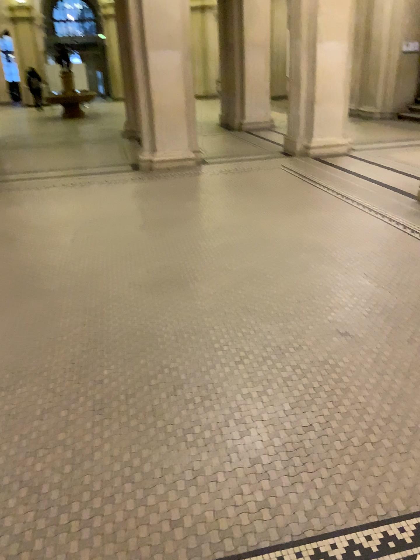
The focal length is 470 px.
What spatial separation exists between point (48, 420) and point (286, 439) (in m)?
1.09

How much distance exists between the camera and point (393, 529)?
1565 mm

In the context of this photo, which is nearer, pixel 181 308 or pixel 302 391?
pixel 302 391

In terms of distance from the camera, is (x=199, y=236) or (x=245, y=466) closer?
(x=245, y=466)

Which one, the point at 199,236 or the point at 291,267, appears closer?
the point at 291,267

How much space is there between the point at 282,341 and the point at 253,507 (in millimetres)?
1124

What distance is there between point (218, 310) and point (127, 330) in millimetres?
602

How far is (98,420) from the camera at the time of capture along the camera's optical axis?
84.1 inches

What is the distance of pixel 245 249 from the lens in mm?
4027

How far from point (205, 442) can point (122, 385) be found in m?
0.59

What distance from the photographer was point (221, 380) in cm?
236

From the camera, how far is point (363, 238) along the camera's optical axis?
4148 millimetres

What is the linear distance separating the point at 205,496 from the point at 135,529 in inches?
10.8

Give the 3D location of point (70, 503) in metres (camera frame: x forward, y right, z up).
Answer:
(1.73, -0.51, -0.85)

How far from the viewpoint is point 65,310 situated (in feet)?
10.3

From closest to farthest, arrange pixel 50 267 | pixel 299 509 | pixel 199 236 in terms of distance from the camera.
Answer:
pixel 299 509, pixel 50 267, pixel 199 236

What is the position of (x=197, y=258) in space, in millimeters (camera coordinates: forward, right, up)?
(3891, -102, 132)

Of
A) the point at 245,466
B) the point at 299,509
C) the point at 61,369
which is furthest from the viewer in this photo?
the point at 61,369

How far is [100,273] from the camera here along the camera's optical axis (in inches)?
145

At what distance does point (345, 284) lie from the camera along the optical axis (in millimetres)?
3309

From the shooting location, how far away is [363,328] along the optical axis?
276cm

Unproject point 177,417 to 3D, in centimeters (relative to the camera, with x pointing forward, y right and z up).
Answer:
(212, -15, -66)

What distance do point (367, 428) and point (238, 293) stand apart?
1438 millimetres
